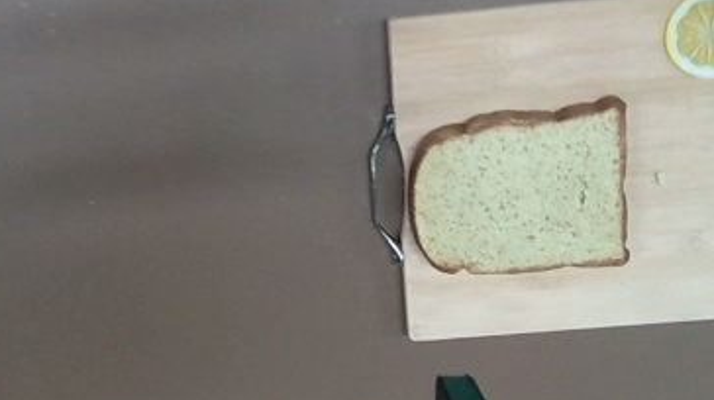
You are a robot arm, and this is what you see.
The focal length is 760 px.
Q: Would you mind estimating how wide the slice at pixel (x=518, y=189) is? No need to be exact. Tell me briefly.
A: Roughly 14cm.
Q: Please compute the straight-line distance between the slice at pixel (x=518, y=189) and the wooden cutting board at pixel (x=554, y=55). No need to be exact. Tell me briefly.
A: About 9cm, straight-line.
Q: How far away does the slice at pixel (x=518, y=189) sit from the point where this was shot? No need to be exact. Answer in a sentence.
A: It's roughly 51cm from the lens.
